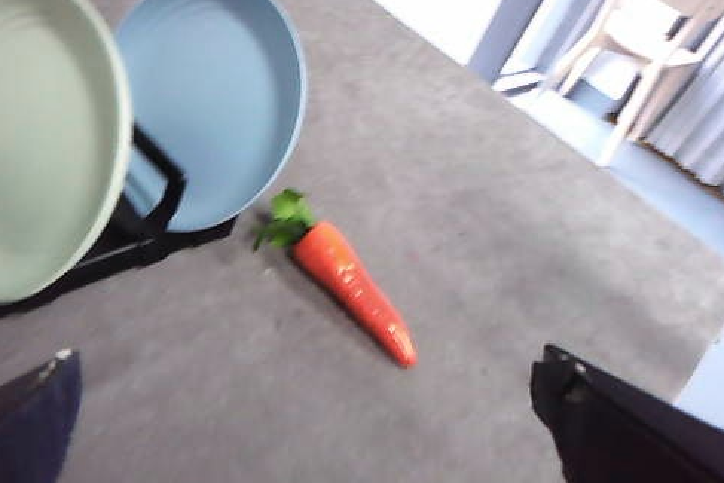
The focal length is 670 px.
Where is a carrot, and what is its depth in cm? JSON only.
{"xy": [324, 254], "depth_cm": 55.0}
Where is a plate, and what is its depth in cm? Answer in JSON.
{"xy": [213, 55], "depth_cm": 54.3}
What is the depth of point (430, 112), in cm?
89.0
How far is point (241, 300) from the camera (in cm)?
52.4
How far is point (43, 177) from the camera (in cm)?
43.3
